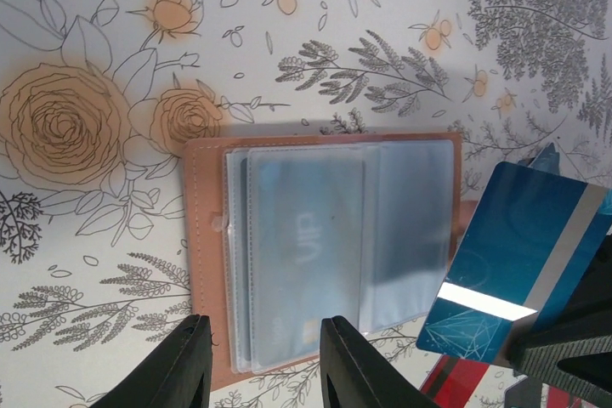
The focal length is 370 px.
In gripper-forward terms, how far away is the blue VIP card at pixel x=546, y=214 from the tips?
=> Roughly 0.054m.
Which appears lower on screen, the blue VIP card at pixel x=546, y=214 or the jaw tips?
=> In the picture, the jaw tips appear lower than the blue VIP card at pixel x=546, y=214.
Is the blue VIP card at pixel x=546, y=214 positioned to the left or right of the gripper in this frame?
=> Right for the blue VIP card at pixel x=546, y=214.
